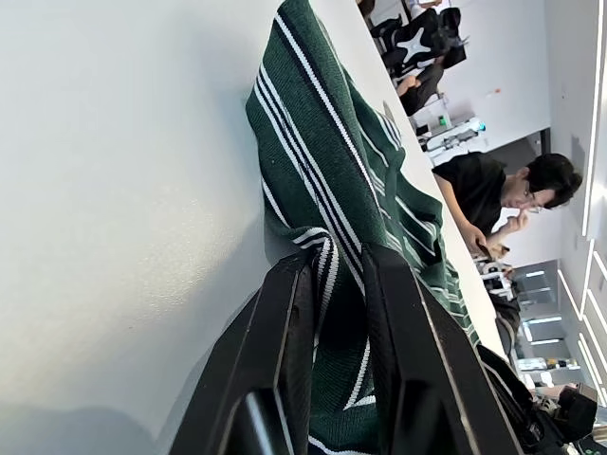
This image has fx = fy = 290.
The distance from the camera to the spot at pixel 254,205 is 4.8 inches.
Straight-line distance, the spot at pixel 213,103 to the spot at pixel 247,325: 4.0 inches.
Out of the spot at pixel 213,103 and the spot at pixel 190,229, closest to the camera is the spot at pixel 190,229.
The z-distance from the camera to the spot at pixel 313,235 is 3.9 inches.
